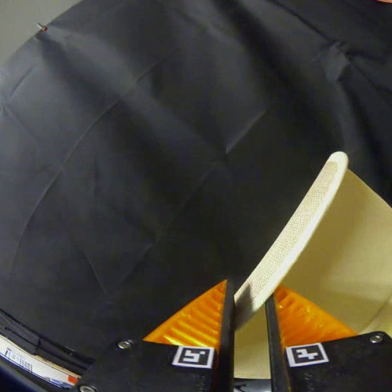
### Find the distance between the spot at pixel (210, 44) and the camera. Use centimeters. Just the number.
60.7

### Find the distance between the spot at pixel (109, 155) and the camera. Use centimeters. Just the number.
64.1

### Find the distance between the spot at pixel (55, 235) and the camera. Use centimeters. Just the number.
67.4

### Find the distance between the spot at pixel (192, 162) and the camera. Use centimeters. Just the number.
67.4

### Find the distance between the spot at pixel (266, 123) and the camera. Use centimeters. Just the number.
67.0

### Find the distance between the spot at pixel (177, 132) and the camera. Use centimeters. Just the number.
65.3

